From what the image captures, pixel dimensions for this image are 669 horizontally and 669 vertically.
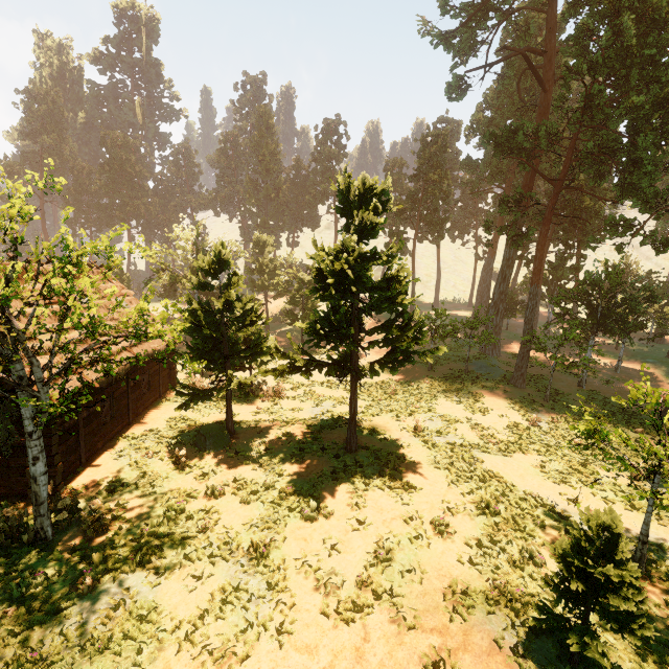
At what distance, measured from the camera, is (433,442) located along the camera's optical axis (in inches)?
619

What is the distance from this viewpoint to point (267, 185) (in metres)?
59.8

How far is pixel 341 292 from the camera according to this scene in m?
12.2

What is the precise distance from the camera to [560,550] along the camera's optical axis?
7.14m

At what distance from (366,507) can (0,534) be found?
10.8 m

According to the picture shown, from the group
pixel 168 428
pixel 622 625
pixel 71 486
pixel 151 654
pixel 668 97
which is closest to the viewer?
pixel 622 625

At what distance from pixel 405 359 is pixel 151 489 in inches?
422

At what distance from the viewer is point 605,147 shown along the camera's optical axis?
22.4 metres

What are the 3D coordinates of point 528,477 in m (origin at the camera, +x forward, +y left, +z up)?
(13.55, -7.85, -5.78)

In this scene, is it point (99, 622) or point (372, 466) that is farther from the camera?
point (372, 466)

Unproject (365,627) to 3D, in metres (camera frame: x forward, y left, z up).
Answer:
(7.92, -0.73, -6.94)

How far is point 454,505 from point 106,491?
493 inches

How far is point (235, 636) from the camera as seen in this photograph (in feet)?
25.0

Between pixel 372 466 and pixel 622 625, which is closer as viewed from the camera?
pixel 622 625

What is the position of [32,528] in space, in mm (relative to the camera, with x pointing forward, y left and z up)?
(9781, 8818, -5670)

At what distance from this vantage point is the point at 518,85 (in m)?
32.1

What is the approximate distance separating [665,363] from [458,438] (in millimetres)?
30635

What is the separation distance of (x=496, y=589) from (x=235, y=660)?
6.64 metres

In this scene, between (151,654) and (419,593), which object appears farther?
(419,593)

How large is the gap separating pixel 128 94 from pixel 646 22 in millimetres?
89341

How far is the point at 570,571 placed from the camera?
690cm

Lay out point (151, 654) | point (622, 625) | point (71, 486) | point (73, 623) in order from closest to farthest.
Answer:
point (622, 625), point (151, 654), point (73, 623), point (71, 486)

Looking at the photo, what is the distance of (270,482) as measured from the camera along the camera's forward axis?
42.0 ft
